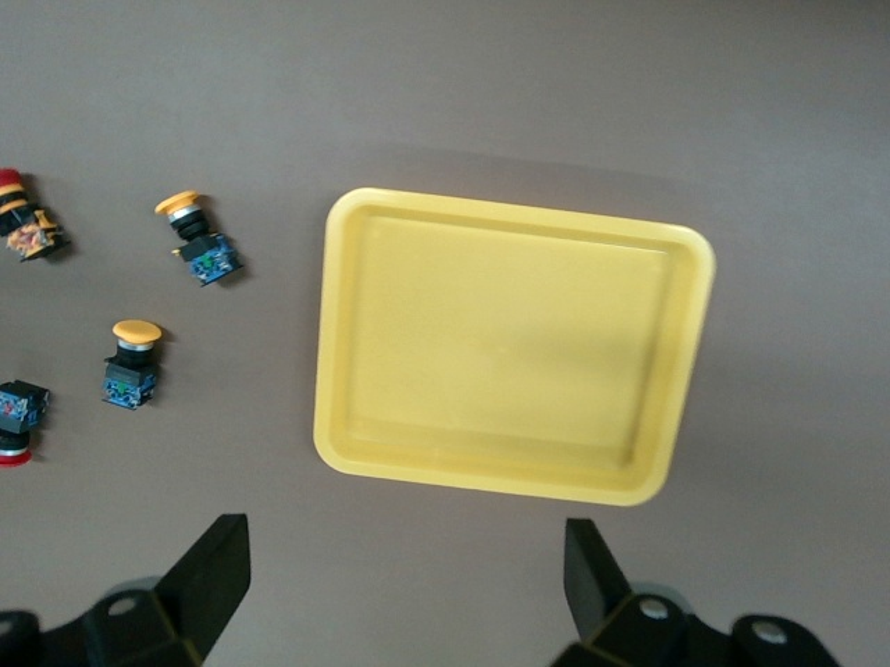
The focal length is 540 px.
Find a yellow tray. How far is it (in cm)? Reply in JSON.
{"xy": [508, 346], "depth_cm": 50.4}
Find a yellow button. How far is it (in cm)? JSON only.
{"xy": [136, 332], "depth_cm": 48.3}
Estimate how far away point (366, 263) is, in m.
0.49
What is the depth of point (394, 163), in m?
0.47
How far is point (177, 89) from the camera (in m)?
0.46
